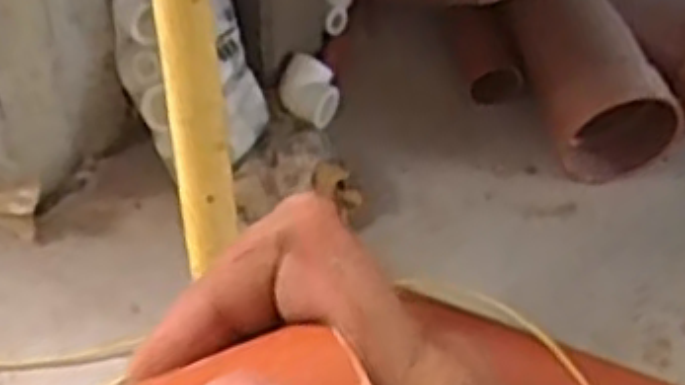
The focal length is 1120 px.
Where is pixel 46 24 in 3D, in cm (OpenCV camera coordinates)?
(-24.5, -13.9, 92.8)

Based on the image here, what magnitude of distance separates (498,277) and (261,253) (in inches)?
32.30

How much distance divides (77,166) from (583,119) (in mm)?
474

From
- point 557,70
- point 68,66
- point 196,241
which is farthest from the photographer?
point 557,70

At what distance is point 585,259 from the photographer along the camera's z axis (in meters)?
1.033

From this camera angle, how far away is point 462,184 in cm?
108.1

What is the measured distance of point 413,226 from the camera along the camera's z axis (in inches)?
42.07

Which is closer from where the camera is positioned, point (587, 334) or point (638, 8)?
point (587, 334)

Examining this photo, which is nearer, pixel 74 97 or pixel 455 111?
pixel 74 97

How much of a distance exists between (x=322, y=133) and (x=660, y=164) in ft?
1.069

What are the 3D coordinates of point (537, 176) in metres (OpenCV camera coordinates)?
(0.187, -0.015, 1.077)

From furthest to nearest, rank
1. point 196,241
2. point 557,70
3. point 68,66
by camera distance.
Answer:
1. point 557,70
2. point 68,66
3. point 196,241

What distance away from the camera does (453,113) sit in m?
1.137

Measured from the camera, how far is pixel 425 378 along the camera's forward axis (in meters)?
0.207

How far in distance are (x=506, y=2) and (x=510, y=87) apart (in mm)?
83

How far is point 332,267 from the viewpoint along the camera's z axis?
212 millimetres

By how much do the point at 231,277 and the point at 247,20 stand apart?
0.836 metres

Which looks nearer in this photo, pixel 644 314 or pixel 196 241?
pixel 196 241

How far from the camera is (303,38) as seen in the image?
1114 millimetres

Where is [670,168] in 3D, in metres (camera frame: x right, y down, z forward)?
(0.314, -0.022, 1.079)

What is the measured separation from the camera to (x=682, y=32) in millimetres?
1065

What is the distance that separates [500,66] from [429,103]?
83 millimetres

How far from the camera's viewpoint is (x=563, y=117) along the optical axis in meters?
1.072
